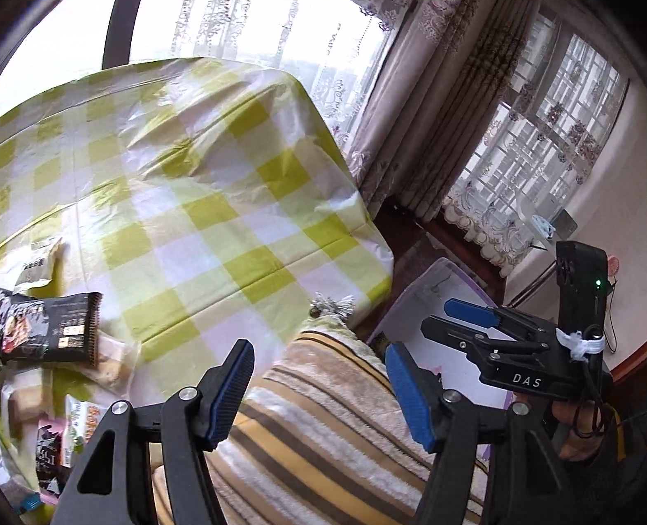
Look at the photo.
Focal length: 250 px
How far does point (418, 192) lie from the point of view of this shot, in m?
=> Roughly 1.606 meters
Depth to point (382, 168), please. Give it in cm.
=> Roughly 110.0 centimeters
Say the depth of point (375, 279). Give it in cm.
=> Roughly 30.2 centimeters
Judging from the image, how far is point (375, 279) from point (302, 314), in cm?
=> Roughly 11.0 centimeters
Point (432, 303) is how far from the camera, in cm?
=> Roughly 50.2 centimeters
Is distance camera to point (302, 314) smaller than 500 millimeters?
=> Yes
